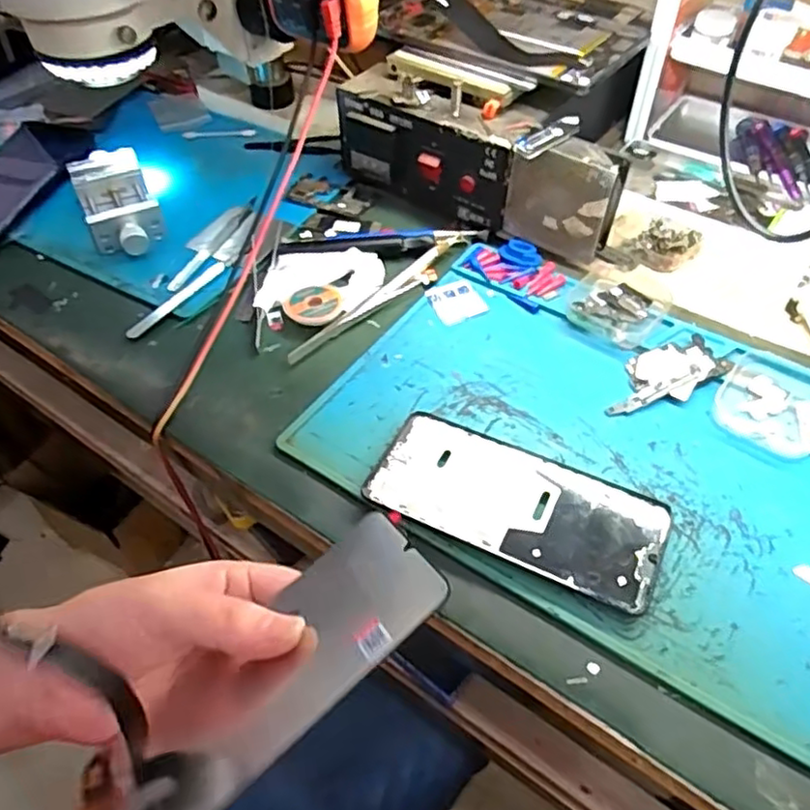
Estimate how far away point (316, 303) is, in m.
0.484
